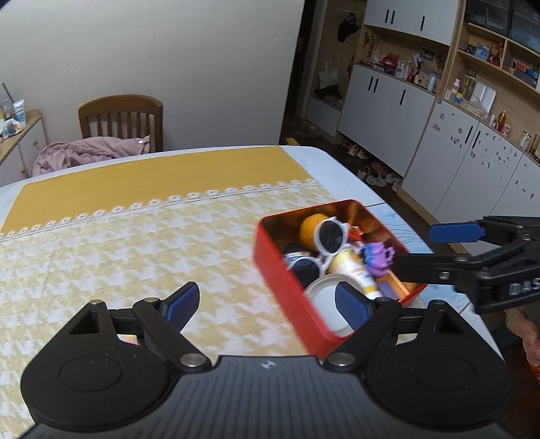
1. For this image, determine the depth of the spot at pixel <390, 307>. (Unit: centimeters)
9.0 cm
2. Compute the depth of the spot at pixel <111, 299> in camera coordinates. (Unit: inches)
10.5 in
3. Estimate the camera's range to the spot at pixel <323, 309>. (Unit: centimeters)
26.4 cm
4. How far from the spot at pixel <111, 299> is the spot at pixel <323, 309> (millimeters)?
259 mm
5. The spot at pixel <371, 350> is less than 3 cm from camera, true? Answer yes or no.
no
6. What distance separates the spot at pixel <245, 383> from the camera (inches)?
2.0 in
